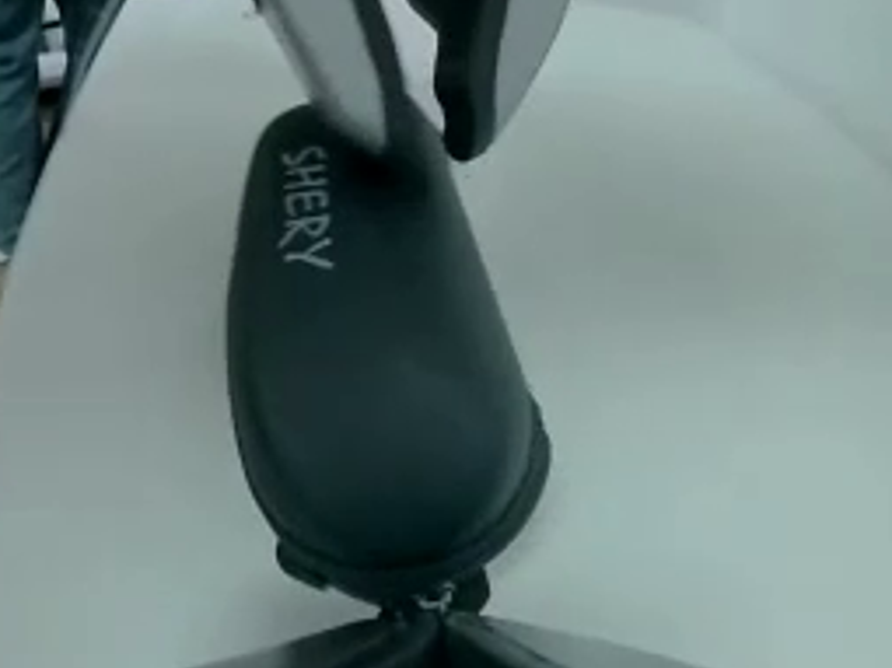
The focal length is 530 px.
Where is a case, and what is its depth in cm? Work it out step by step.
Position in the image: (365, 347)
Edge pixels: (232, 413), (501, 312)
Span in the image = sqrt((501 - 232)**2 + (413 - 312)**2) = 287 px
Real span ~ 6.9 cm
Distance from the camera = focal length * real span / span in the image = 530 * 6.9 / 287 = 12.7 cm
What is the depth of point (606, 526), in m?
0.15
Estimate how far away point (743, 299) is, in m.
0.23
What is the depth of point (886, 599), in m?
0.15
